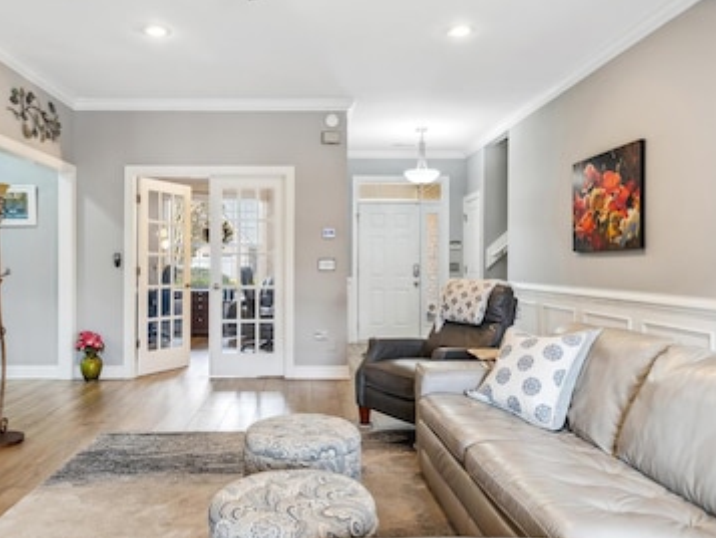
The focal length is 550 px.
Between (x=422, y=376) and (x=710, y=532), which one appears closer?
(x=710, y=532)

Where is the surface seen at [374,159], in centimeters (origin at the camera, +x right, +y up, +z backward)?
(19, 154, -768)

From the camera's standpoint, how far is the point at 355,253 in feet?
25.3

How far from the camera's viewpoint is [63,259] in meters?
4.88

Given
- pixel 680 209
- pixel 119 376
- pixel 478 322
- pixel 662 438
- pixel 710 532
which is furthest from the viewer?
pixel 119 376

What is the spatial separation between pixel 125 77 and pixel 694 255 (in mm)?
4275

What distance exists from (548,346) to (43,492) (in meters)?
2.51

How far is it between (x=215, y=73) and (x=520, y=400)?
343cm

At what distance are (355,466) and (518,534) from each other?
0.77m

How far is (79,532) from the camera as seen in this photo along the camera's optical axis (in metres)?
2.23

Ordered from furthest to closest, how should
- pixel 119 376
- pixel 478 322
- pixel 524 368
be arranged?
pixel 119 376, pixel 478 322, pixel 524 368

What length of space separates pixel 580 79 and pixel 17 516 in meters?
4.63

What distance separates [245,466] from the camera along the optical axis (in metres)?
2.25

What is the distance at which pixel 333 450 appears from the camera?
7.18 feet

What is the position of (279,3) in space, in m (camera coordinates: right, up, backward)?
(-0.47, 1.57, -3.17)

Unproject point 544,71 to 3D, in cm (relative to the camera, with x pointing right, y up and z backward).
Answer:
(147, 158, -447)

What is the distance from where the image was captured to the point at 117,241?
5.04 meters

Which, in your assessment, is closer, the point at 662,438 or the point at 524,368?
the point at 662,438

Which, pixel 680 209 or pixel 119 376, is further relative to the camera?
pixel 119 376

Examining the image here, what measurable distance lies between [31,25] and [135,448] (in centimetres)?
278

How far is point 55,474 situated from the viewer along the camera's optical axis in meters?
2.83

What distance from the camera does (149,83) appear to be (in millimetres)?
4578

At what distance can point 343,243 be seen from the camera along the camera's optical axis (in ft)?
17.2
